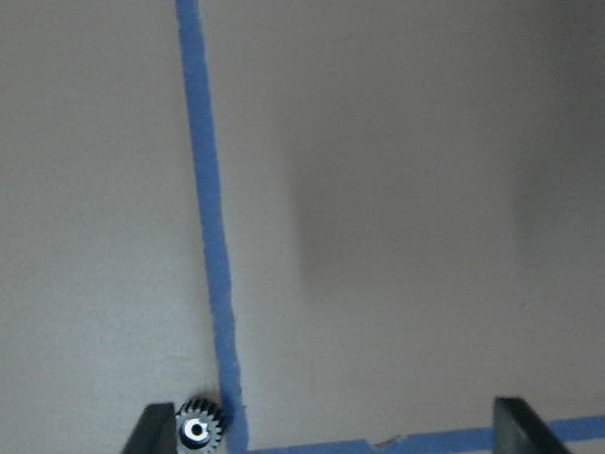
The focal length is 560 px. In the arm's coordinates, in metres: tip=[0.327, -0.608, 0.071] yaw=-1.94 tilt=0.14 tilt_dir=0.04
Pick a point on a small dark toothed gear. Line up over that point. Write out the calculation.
Small dark toothed gear: at (199, 415)
Spot straight below the gripper: (328, 354)
Gap right in the image ≈ -0.055 m
Gap up in the image ≈ -0.025 m
Image right, in the arm's axes = (cos(yaw), sin(yaw)) = (cos(-1.94), sin(-1.94)) = (-0.361, -0.933)
Image up, in the arm's axes = (-sin(yaw), cos(yaw)) = (0.933, -0.361)
Move = gap right * image right + gap up * image up = -0.055 * (-0.361, -0.933) + (-0.025) * (0.933, -0.361) = (-0.003, 0.060) m
New position = tip + move = (0.327, -0.608) + (-0.003, 0.060) = (0.324, -0.548) m
Length of the move = sqrt((-0.003)^2 + 0.060^2) = 0.060 m
Lined up before the move (within 0.02 m)? 0.060 >= 0.02, so no
